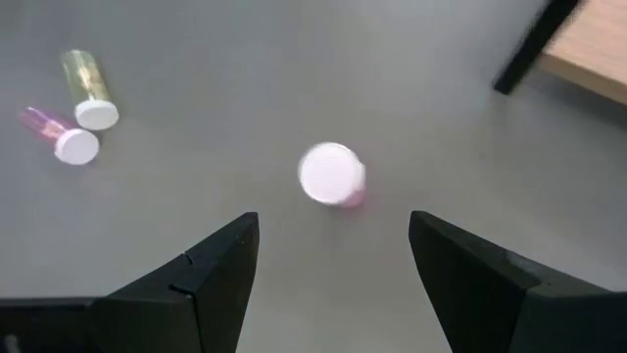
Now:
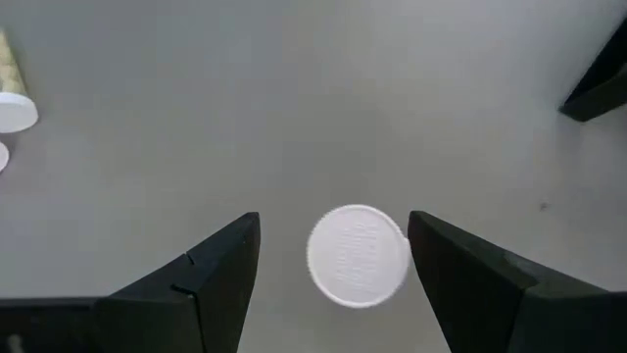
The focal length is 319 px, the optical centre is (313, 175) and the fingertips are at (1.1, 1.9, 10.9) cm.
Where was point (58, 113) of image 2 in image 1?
[135, 113]
